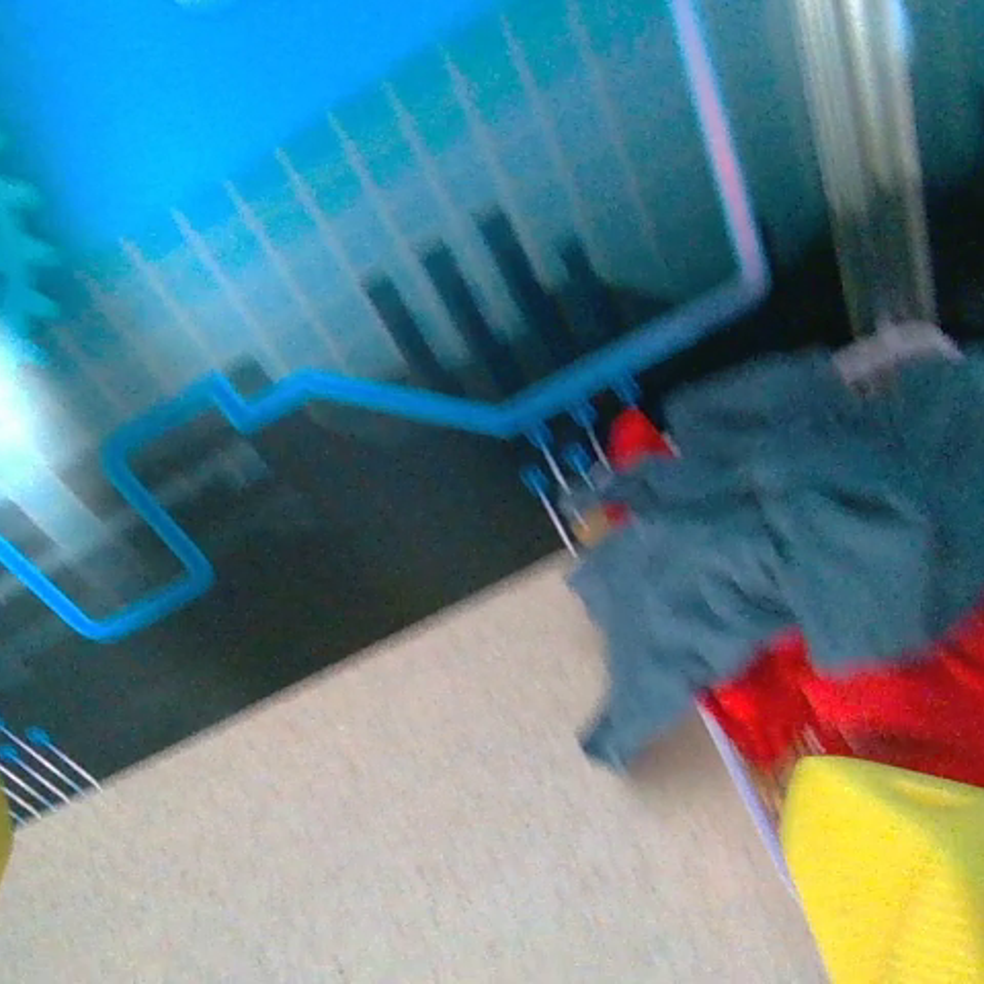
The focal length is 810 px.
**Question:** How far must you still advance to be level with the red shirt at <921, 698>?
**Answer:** Approximately 21.0 cm.

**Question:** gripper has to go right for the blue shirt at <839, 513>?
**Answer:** Yes.

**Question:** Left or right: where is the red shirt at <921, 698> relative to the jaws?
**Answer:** Right.

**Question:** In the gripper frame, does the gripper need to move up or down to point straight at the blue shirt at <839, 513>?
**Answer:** Down.

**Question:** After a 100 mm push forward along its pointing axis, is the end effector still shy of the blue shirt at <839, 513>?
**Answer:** Yes.

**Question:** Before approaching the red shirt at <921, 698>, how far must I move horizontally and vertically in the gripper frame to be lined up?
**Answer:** 23.7 cm right, then 16.2 cm down.

